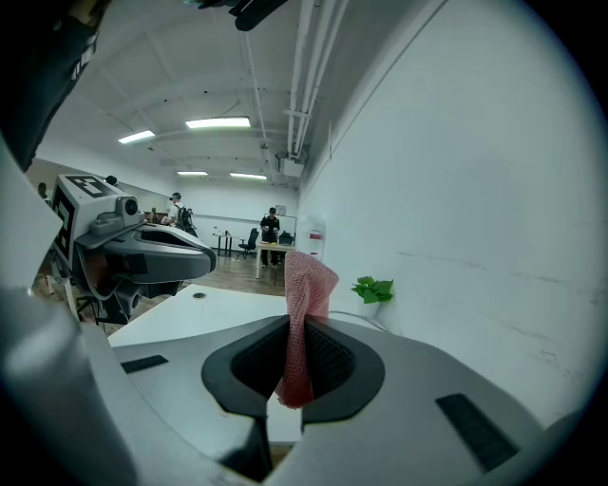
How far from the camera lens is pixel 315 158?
2.570m

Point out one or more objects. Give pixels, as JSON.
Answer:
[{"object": "pink mesh cloth", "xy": [306, 280]}]

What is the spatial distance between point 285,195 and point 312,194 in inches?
111.00

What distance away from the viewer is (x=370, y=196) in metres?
0.752

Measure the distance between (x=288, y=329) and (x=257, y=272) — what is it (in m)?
3.283

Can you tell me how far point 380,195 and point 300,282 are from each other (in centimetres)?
73.7

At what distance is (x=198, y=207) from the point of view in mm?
4840

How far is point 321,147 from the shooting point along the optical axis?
2118mm

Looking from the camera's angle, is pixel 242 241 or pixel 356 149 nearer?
pixel 356 149

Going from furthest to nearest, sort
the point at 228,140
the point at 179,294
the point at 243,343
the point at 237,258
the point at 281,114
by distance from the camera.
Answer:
1. the point at 237,258
2. the point at 228,140
3. the point at 281,114
4. the point at 179,294
5. the point at 243,343

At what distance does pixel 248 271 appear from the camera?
3.443 metres

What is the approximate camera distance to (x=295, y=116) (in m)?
1.726

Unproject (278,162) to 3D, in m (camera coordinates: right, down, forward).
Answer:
(-0.655, -2.156, 3.479)

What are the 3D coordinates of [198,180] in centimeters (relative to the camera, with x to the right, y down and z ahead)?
(-429.2, -258.5, 481.1)

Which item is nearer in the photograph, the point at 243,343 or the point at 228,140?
the point at 243,343

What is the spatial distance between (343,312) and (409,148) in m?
0.760

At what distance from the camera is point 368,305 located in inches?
22.06

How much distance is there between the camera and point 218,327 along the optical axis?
38.3cm
